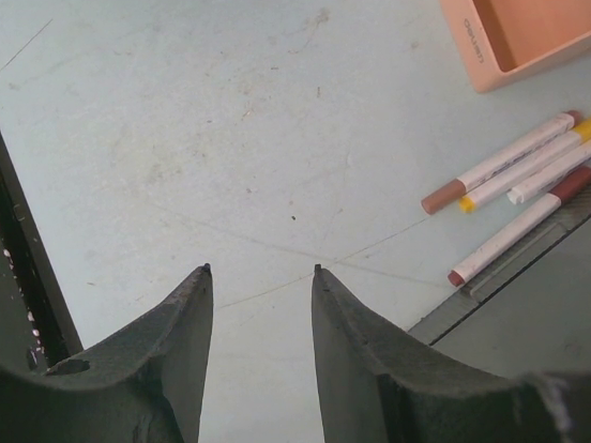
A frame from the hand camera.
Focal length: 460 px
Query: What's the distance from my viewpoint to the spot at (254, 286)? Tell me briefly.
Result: In camera coordinates, the spot at (254, 286) has a depth of 34.6 cm.
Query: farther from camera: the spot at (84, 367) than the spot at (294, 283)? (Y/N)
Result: N.
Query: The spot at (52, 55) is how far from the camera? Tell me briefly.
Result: The spot at (52, 55) appears at a camera distance of 35.0 cm.
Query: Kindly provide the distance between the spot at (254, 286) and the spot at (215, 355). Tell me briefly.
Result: The distance separating the spot at (254, 286) and the spot at (215, 355) is roughly 6.1 cm.
